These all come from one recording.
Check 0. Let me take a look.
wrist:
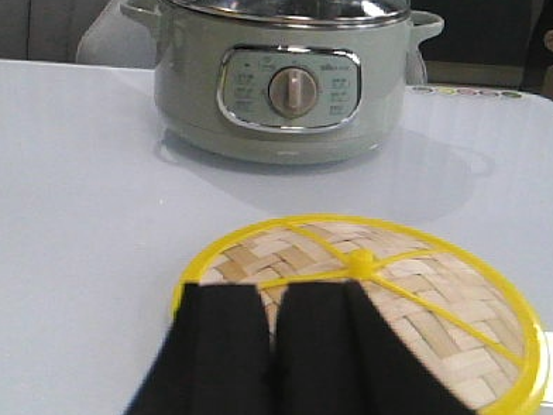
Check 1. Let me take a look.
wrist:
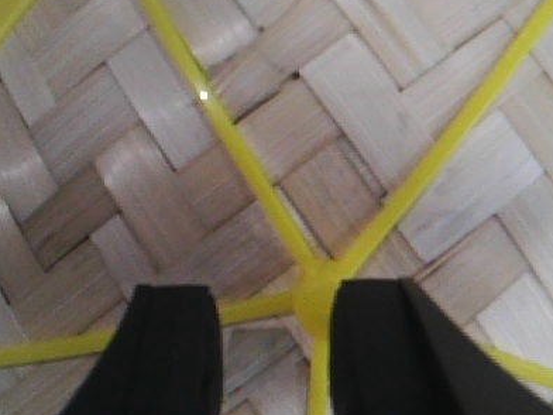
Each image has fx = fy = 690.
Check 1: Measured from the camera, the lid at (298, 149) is 15.2 cm away.
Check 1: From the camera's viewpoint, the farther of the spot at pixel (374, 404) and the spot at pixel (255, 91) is the spot at pixel (255, 91).
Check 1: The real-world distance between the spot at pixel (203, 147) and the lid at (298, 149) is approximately 2.1 cm.
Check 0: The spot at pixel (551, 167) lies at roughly 68.8 cm from the camera.
